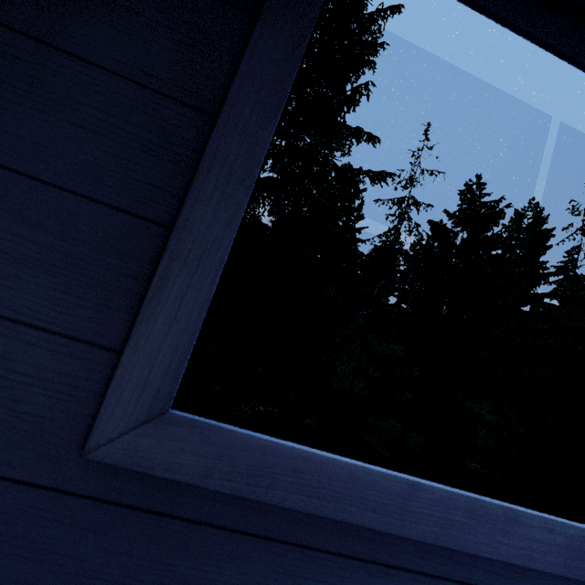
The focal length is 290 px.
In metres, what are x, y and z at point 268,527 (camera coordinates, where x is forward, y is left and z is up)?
(0.50, 0.04, -0.40)

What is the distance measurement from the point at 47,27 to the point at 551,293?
33211mm

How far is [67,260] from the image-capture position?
47cm

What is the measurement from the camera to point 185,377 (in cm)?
488

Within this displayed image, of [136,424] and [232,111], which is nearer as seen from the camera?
[136,424]

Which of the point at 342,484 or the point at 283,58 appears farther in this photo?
the point at 283,58

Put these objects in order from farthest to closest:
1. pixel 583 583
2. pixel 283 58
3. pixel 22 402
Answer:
pixel 583 583, pixel 283 58, pixel 22 402

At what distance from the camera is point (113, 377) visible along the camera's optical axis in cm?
45

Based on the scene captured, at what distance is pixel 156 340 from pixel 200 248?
0.54 ft

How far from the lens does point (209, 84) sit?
0.53 meters

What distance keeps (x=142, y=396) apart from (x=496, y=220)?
1454cm

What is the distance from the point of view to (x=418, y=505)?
525 mm

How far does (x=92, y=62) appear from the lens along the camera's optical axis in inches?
19.6

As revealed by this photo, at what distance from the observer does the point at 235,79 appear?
0.52m

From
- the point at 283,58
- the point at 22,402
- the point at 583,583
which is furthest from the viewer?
the point at 583,583

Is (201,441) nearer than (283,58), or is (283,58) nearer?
(201,441)

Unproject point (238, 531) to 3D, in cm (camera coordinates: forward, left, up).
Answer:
(49, 9, -40)

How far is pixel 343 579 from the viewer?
1.68ft

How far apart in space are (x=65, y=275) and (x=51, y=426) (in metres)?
0.23

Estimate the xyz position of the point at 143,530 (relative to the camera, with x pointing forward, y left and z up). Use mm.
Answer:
(462, 235, -376)

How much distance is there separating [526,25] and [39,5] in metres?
0.96

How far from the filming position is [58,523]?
0.44 m

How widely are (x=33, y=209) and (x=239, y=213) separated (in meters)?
0.32
